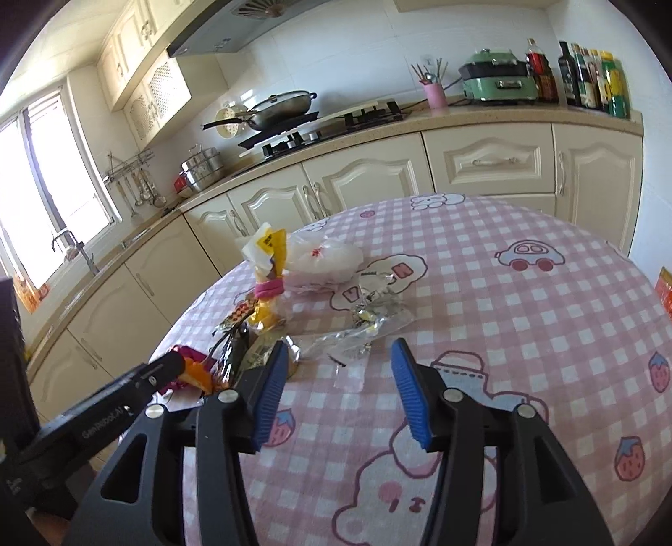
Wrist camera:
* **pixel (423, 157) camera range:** 65 cm
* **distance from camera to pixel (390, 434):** 13 cm
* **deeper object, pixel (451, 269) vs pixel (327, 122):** pixel (327, 122)
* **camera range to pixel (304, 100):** 91 cm
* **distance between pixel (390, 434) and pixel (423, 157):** 72 cm
